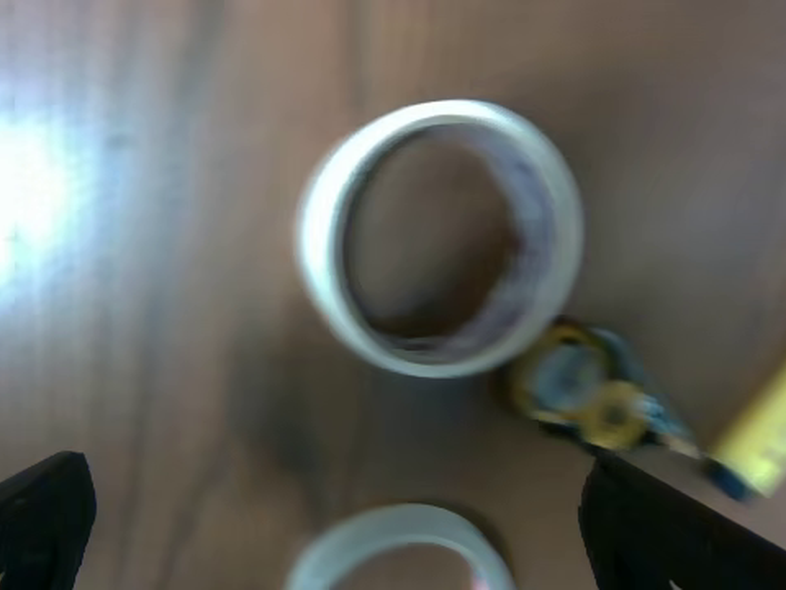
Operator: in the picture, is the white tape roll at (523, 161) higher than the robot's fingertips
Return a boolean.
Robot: True
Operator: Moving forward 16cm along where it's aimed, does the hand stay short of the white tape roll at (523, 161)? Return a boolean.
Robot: False
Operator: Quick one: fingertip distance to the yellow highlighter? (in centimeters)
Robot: 23.9
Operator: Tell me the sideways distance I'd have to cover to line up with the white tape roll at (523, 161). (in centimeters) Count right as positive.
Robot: 6.5
